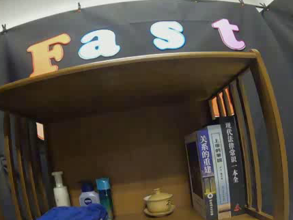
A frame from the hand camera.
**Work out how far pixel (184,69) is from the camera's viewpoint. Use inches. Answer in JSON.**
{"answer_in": 19.2}

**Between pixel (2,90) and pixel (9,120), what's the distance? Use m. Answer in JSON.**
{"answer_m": 0.164}

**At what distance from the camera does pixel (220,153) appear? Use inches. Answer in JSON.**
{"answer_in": 21.0}

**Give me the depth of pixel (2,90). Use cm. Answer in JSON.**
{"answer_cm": 41.2}

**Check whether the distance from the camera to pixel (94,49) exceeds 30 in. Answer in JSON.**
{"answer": true}

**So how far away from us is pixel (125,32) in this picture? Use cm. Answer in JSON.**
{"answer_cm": 133.8}

